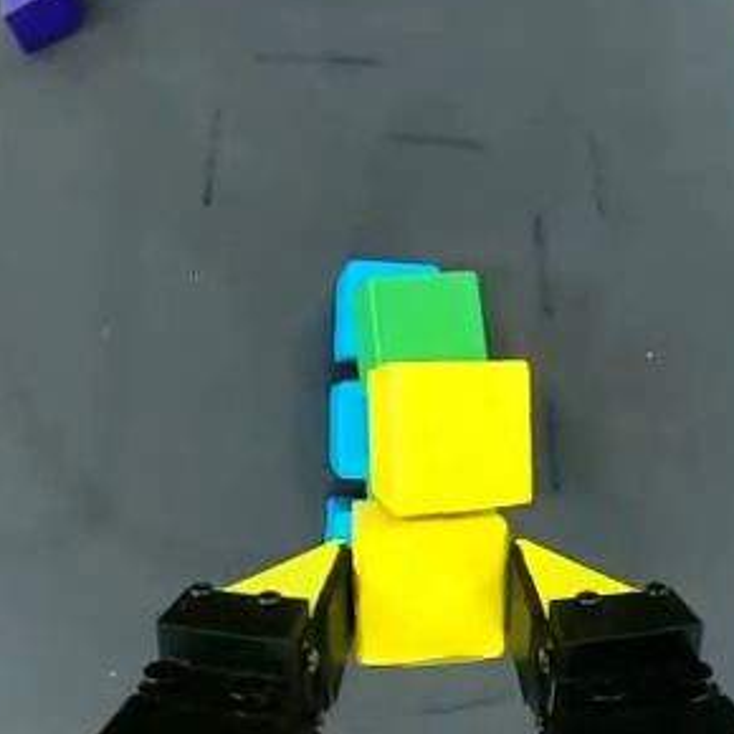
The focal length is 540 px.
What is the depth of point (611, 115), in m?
0.232
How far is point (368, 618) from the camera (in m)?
0.103
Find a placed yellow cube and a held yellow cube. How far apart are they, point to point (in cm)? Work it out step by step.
Placed yellow cube: pixel (451, 434), depth ≈ 10.4 cm
Held yellow cube: pixel (429, 623), depth ≈ 10.4 cm
Difference across the image ≈ 4.2 cm
Depth difference = 10.4 - 10.4 = 0.0 cm
Straight-line distance = √(difference across the image² + depth difference²) = √(4.2² + 0.0²) = 4.2 cm
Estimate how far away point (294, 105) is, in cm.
18.9
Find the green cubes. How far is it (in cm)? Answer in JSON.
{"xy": [426, 312], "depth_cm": 13.6}
